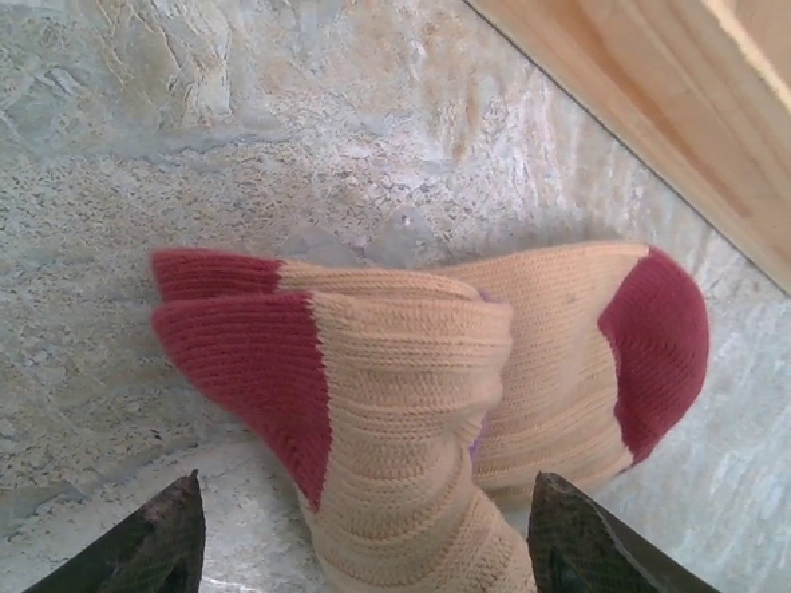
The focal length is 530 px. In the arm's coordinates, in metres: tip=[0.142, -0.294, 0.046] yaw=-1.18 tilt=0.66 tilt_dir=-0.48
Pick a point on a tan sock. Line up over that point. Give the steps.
Tan sock: at (605, 371)
Where the gripper would land: (350, 492)
Gap right in the image: about 0.108 m
Gap up in the image: about 0.011 m
Image right, in the arm's axes = (cos(yaw), sin(yaw)) = (cos(-1.18), sin(-1.18)) = (0.381, -0.925)
Image up, in the arm's axes = (-sin(yaw), cos(yaw)) = (0.925, 0.381)
Move = gap right * image right + gap up * image up = 0.108 * (0.381, -0.925) + 0.011 * (0.925, 0.381) = (0.051, -0.096) m
New position = tip + move = (0.142, -0.294) + (0.051, -0.096) = (0.193, -0.390) m
Length of the move = sqrt(0.051^2 + (-0.096)^2) = 0.109 m
Lined up before the move (within 0.02 m)? 0.109 >= 0.02, so no
